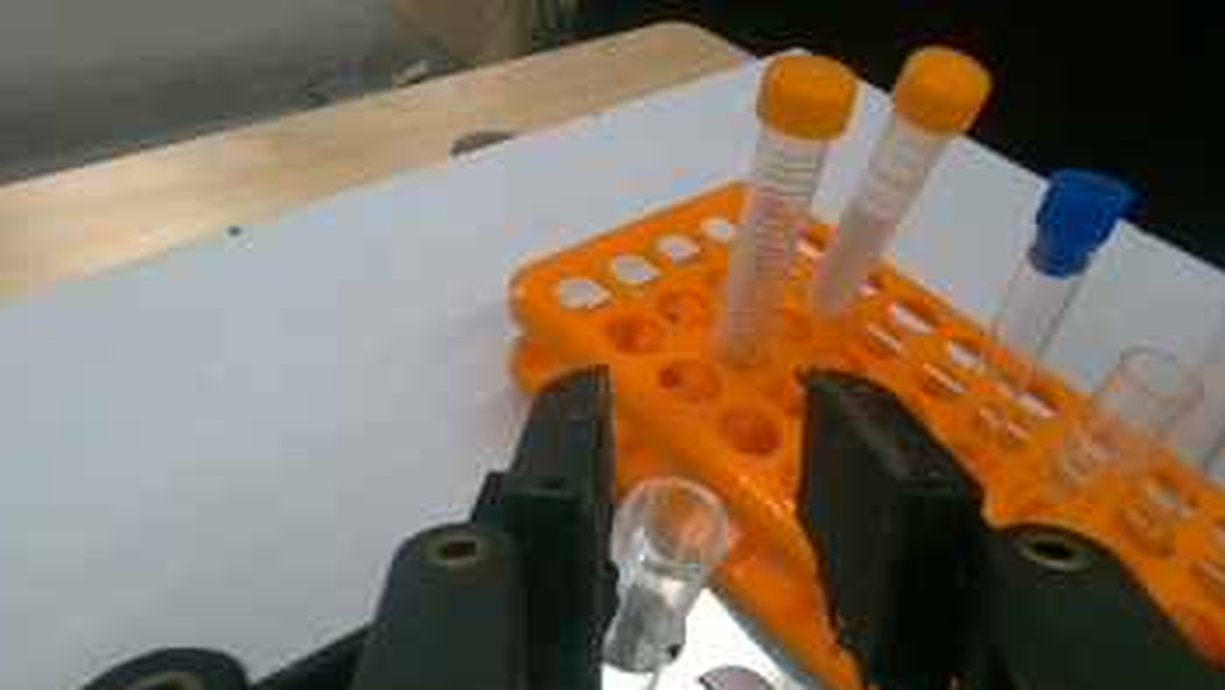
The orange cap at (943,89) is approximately 0.02 metres in width.
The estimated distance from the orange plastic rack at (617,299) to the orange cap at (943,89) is 0.10 metres.
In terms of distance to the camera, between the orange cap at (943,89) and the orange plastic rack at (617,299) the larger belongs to the orange plastic rack.
